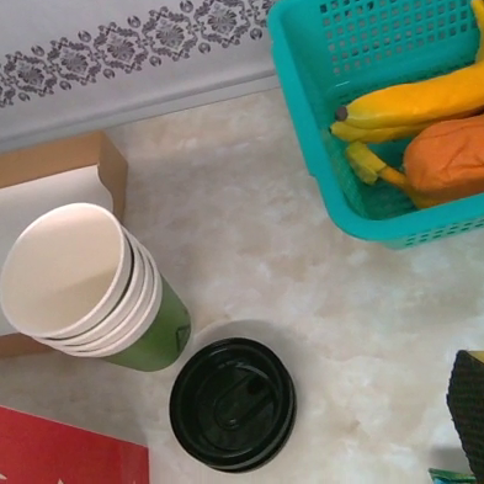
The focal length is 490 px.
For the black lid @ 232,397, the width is 8.7 centimetres.
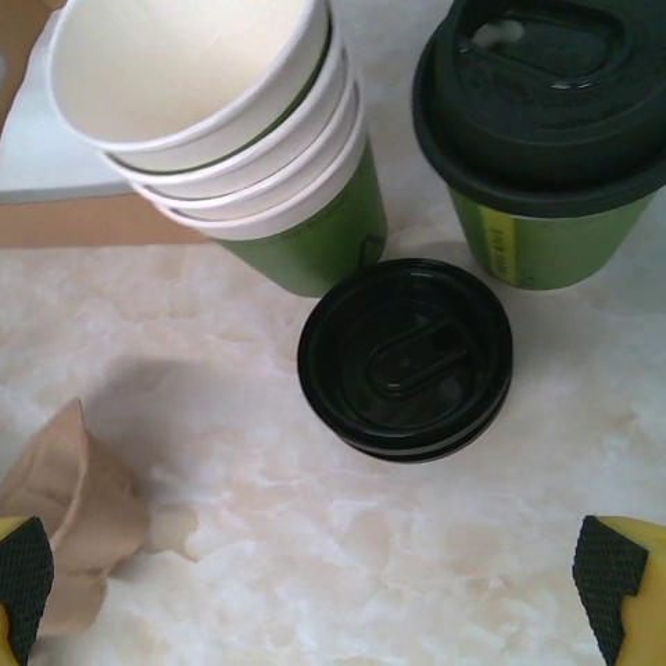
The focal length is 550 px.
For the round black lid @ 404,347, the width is 8.7 centimetres.
